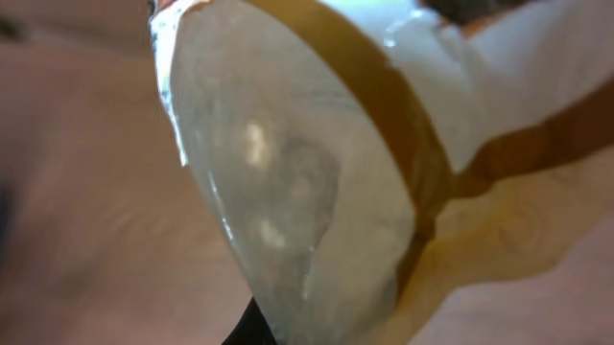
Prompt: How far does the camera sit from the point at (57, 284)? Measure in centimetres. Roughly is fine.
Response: 41 centimetres

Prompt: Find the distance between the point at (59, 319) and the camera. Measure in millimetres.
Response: 395 millimetres

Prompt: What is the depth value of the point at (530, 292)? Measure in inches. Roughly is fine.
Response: 13 inches

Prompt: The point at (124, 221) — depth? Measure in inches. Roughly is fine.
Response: 17 inches

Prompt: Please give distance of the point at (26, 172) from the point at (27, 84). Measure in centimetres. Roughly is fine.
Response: 17 centimetres

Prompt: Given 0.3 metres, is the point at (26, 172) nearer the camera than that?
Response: No

